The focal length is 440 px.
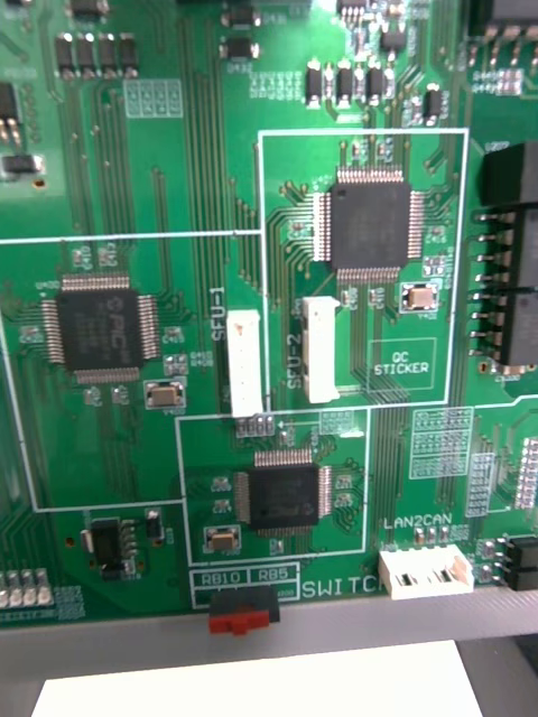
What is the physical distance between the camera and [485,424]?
6.2 cm

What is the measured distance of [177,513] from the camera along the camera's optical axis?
6.2 centimetres

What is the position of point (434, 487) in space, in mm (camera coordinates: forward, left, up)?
(64, -25, -19)

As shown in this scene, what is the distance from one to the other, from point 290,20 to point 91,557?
7.3 centimetres

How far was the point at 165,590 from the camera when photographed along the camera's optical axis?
0.066 meters

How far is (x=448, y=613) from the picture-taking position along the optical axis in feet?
0.233

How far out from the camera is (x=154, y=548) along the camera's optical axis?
0.208ft

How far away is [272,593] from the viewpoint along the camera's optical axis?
0.065 m

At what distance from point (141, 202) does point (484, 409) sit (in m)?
0.053

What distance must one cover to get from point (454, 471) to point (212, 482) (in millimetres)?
35

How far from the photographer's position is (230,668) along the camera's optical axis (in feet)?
0.676

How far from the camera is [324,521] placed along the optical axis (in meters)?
0.064

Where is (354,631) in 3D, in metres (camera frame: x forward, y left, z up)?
(0.070, -0.015, -0.044)

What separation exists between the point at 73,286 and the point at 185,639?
56 millimetres

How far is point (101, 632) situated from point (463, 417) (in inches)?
2.48

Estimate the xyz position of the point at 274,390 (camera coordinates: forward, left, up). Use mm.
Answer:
(58, -1, -4)

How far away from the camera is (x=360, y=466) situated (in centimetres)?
6.2
